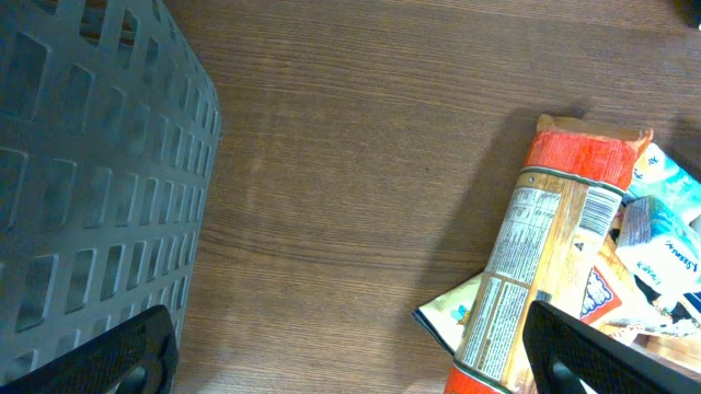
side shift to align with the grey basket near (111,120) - 4.3 inches to the left.
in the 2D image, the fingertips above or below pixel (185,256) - Below.
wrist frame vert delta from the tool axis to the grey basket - 1.3 inches up.
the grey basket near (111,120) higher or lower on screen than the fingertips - Higher.
